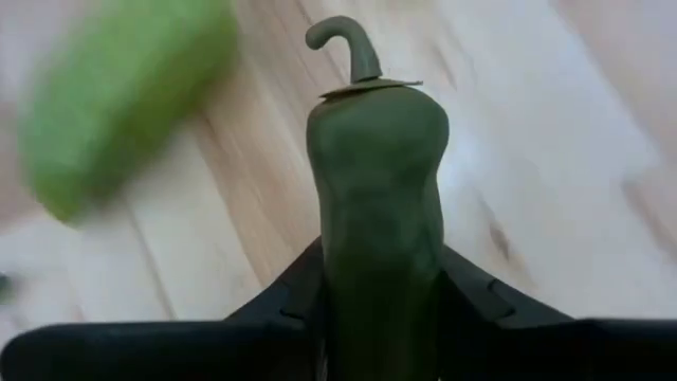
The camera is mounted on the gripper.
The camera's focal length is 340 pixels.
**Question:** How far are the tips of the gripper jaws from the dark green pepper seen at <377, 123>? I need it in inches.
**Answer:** The fingertips are 1.9 in from the dark green pepper seen at <377, 123>.

